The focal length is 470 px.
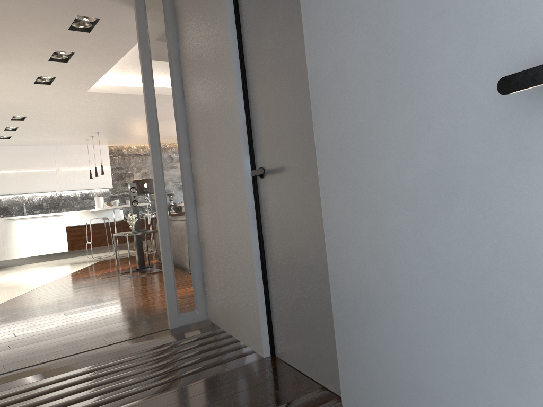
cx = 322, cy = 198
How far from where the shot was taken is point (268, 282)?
244 centimetres

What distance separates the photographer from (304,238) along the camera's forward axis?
6.64 feet

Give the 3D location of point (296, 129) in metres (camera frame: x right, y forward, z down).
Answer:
(-0.11, 1.99, -0.30)

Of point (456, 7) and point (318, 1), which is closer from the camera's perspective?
point (456, 7)

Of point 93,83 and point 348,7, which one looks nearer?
point 348,7

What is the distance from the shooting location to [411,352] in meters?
1.08

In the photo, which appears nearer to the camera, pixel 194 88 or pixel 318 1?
pixel 318 1

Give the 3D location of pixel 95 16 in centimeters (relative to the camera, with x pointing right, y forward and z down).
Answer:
(-191, 391, -153)

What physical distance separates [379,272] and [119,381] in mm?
1793

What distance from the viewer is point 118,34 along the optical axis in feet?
14.3

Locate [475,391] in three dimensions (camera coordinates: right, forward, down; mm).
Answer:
(299, 915, 379)

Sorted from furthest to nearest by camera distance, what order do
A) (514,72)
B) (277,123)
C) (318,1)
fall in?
1. (277,123)
2. (318,1)
3. (514,72)

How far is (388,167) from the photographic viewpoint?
1.08m

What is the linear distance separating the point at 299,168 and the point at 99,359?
1753 millimetres

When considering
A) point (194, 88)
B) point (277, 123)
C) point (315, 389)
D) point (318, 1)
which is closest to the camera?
point (318, 1)

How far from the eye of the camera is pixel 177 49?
338 cm

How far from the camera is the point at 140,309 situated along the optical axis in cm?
398

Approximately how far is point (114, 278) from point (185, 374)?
14.2ft

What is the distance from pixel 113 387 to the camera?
7.39ft

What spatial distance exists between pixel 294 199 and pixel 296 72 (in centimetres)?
55

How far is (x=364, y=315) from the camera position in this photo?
4.05ft

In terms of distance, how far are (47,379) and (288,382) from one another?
1.36m

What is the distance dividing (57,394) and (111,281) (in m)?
3.94
